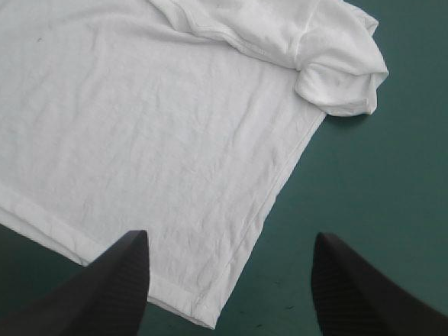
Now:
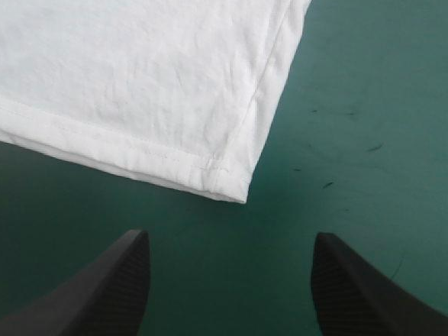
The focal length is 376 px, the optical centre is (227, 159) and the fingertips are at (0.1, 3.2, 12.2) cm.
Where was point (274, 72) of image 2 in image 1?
[243, 250]
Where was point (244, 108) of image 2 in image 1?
[223, 268]
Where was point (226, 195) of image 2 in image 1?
[203, 322]
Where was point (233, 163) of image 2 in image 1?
[211, 302]
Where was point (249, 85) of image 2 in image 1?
[228, 255]
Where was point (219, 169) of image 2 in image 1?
[202, 304]
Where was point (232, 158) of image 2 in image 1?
[211, 299]
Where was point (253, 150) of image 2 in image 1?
[224, 296]
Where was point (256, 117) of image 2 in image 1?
[229, 275]
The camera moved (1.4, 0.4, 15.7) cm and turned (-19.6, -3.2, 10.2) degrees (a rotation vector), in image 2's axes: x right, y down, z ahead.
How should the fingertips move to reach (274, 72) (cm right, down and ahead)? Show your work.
Match in image 1: (243, 250)
Lens distortion: small
Corrected for the turn = (243, 250) rotated by (19.6, 3.2, -10.2) degrees = (268, 114)
Shift in y = 114 − 72 = 42 px
Pixels from centre = 114 − 159 = -45 px
Depth = (focal length × move down − pixels from centre × move ahead) ÷ shift = (376 × 0.4 − (-45) × 15.7) ÷ 42 = (150.4 − (-706.5)) ÷ 42 = 856.9 ÷ 42 = 20.4 cm
Right of the camera = (x − centre x) × depth ÷ focal length = (274 − 227) × 20.4 ÷ 376 = 2.5 cm
Down from the camera = (y − centre y) × depth ÷ focal length = (72 − 159) × 20.4 ÷ 376 = -4.7 cm
Offset = (right, down, depth) − fingertips = (2.5, -4.7, 20.4) − (0.1, 3.2, 12.2) = (2.4, -7.9, 8.2) cm
Is that point where the fingertips would close? no
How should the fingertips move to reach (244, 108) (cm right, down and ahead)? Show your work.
Match in image 1: (223, 268)
Lens distortion: small
Corrected for the turn = (223, 268) rotated by (19.6, 3.2, -10.2) degrees = (251, 134)
Shift in y = 134 − 108 = 26 px
Pixels from centre = 134 − 159 = -25 px
Depth = (focal length × move down − pixels from centre × move ahead) ÷ shift = (376 × 0.4 − (-25) × 15.7) ÷ 26 = (150.4 − (-392.5)) ÷ 26 = 542.9 ÷ 26 = 20.9 cm
Right of the camera = (x − centre x) × depth ÷ focal length = (244 − 227) × 20.9 ÷ 376 = 0.9 cm
Down from the camera = (y − centre y) × depth ÷ focal length = (108 − 159) × 20.9 ÷ 376 = -2.8 cm
Offset = (right, down, depth) − fingertips = (0.9, -2.8, 20.9) − (0.1, 3.2, 12.2) = (0.8, -6.0, 8.7) cm
Is that point where the fingertips would close? no
